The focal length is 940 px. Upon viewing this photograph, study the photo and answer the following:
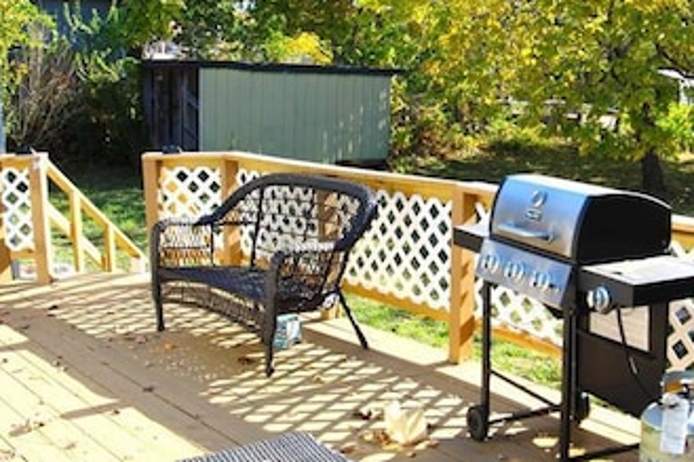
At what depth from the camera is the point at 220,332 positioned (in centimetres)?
568

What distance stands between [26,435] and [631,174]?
11.3 meters

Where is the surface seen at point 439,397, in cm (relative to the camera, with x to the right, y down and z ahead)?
(45, 80, 450)

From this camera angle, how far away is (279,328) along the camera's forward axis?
522 centimetres

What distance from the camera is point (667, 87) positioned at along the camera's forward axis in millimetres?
10966

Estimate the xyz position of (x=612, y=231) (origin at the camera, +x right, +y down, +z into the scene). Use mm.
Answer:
(966, 0, 3346)

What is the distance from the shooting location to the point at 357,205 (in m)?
5.28

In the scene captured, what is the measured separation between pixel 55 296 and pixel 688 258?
4.40 meters

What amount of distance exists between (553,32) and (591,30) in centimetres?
46

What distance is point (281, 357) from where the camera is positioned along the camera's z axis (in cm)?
514

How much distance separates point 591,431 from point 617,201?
1176 millimetres

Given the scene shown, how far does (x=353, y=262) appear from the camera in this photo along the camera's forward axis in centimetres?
590

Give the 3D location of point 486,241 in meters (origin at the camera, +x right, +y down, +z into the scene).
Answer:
(0.57, 0.04, 3.81)

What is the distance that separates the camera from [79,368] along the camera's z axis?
509 cm

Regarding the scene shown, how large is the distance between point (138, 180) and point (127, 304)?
659cm

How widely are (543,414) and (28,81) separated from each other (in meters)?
9.82

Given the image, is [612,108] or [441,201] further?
[612,108]

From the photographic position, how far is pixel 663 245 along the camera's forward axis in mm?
3464

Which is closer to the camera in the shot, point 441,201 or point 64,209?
point 441,201

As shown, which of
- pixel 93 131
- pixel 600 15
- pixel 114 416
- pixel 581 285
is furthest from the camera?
pixel 93 131

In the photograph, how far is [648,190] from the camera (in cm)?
1208

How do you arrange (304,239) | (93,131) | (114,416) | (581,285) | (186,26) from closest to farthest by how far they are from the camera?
(581,285) < (114,416) < (304,239) < (93,131) < (186,26)

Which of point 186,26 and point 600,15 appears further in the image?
point 186,26
